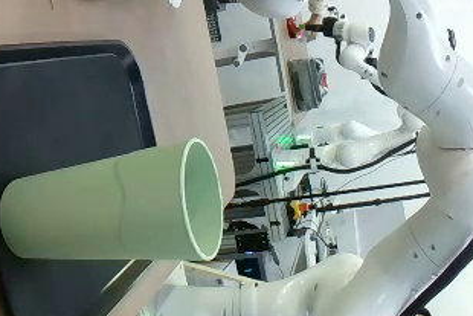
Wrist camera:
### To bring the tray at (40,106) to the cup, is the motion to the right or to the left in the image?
Right.

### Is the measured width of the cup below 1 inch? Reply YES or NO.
NO.

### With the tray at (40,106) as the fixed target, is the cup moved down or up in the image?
Up.

